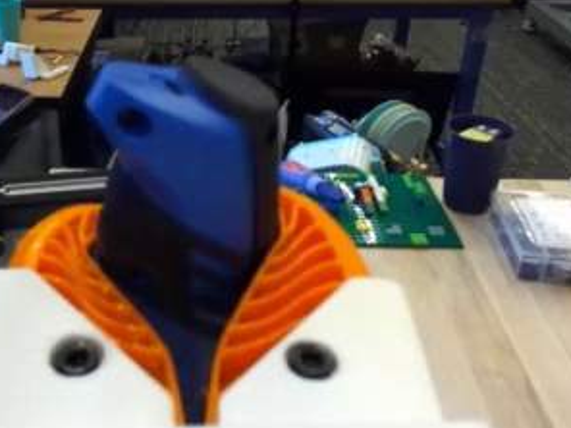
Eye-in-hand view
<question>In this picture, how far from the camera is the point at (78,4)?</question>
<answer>Around 207.5 centimetres</answer>
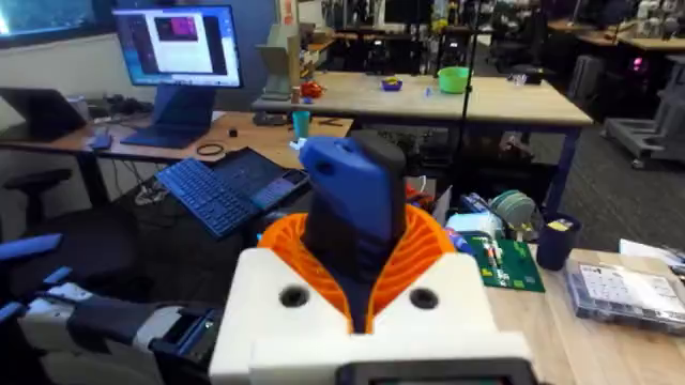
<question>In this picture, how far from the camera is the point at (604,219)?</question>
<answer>Around 261.9 centimetres</answer>
